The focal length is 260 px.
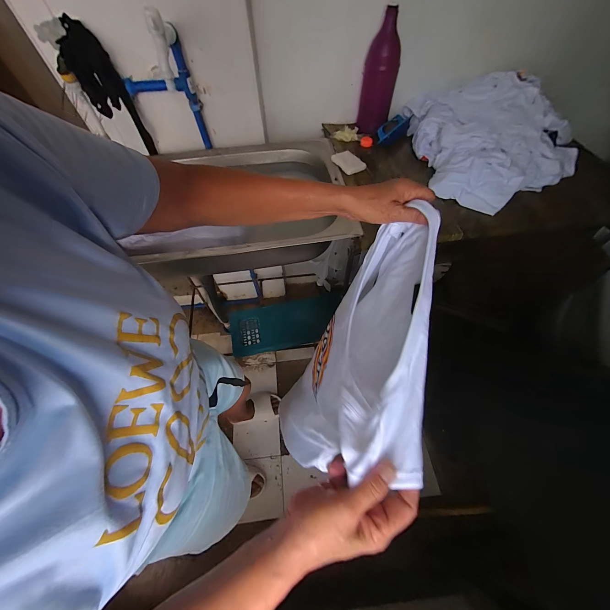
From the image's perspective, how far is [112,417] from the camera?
7.15 inches

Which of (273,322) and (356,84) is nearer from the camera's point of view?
(356,84)

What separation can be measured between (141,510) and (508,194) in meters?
0.776

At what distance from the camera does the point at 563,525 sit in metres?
0.782

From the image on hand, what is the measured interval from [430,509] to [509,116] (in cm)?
124.4

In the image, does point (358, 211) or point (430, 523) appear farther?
point (430, 523)

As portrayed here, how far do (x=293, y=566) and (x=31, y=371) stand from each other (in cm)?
24.8

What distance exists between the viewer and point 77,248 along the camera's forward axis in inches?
7.24

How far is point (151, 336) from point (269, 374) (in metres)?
1.068

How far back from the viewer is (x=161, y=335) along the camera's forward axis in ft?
0.752

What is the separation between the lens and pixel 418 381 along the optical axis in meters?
0.274

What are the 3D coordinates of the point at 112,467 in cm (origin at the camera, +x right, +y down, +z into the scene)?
(-12.9, 10.9, 17.2)

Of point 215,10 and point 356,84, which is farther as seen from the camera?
point 356,84

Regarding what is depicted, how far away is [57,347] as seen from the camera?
153 millimetres

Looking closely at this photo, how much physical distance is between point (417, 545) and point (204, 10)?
1.631 meters

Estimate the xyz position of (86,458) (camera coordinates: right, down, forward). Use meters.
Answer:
(-0.128, 0.090, 0.151)

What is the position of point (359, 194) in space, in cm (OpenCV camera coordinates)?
(7.2, -14.5, 33.8)

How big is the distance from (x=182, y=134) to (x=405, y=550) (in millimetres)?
1496

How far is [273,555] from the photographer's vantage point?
0.229 metres

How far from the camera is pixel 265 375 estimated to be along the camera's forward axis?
4.062 feet

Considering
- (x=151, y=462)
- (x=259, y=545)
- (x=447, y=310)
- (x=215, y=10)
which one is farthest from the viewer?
(x=447, y=310)

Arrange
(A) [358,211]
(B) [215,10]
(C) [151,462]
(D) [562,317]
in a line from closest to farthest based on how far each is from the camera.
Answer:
(C) [151,462]
(A) [358,211]
(B) [215,10]
(D) [562,317]

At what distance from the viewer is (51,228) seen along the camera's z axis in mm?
169
